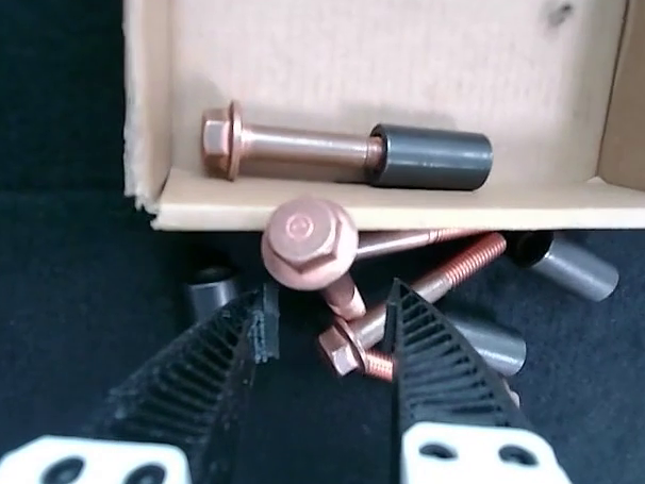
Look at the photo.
depth of the point at <80, 42>
Reply in plain English.

The point at <80, 42> sits about 12.7 centimetres away.

Is the point at <29, 79> located more distant from the camera compared to the point at <547, 301>?

no

what depth is the point at <112, 254> at
Reply in plain English.

Estimated at 14.0 centimetres.

If I drew a straight line from the point at <219, 185> to the point at <112, 254>, how long would it be? Reply in plain English.

4.1 centimetres or so.

What's the z-distance of the point at <120, 105> from the camera? Reply in plain English.

I'd say 13.2 centimetres.

So how far away from us is the point at <219, 185> in this picture? Reply in plain English.

Close to 12.7 centimetres.

From the camera, how far is the point at <247, 114>? Reply in plain English.

Somewhere near 13.8 centimetres.

